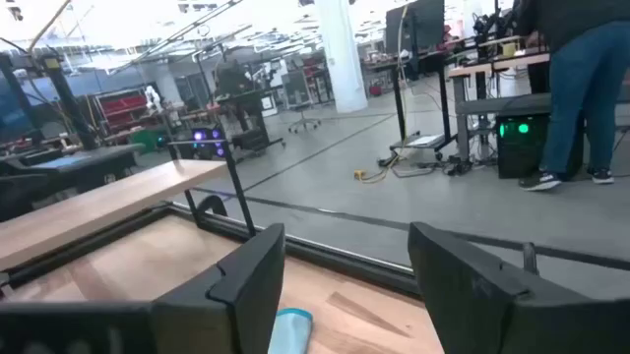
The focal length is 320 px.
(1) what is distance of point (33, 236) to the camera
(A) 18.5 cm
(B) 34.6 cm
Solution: B
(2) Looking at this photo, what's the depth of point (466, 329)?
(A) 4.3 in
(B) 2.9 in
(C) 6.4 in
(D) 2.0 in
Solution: B
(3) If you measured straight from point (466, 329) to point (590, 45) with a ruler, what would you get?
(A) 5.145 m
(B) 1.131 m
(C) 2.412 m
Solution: C
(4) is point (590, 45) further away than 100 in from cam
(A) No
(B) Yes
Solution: A
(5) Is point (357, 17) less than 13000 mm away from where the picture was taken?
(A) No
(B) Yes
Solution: B
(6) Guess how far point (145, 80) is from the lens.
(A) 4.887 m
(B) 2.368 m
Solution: A
